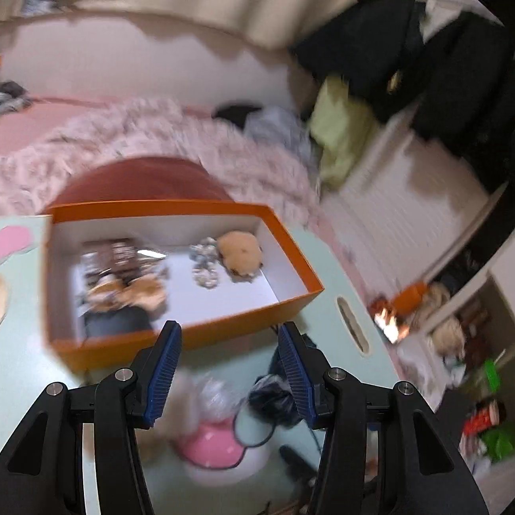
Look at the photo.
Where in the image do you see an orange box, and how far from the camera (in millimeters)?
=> x=190, y=337, 180 millimetres
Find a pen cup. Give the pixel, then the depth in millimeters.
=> Pen cup not found.
